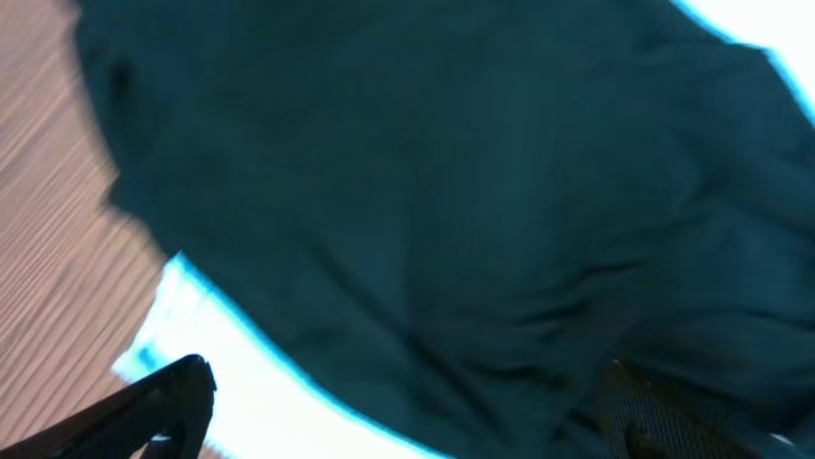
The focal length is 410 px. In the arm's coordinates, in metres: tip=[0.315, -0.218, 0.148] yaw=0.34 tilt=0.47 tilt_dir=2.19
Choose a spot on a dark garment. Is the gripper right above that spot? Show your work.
Dark garment: at (481, 186)
Spot straight below the gripper: (439, 294)
Error right in the picture ≈ 0.024 m
Error up in the picture ≈ 0.061 m
Picture right, in the arm's axes = (cos(yaw), sin(yaw)) = (cos(0.34), sin(0.34)) = (0.943, 0.333)
Picture up, in the arm's axes = (-sin(yaw), cos(yaw)) = (-0.333, 0.943)
Move = error right · picture right + error up · picture up = 0.024 · (0.943, 0.333) + 0.061 · (-0.333, 0.943) = (0.002, 0.066) m
Target = tip + move = (0.315, -0.218) + (0.002, 0.066) = (0.317, -0.152) m
Length of the move = √(0.002² + 0.066²) = 0.066 m
Lined up (within 0.02 m)? 0.066 ≥ 0.02, so no
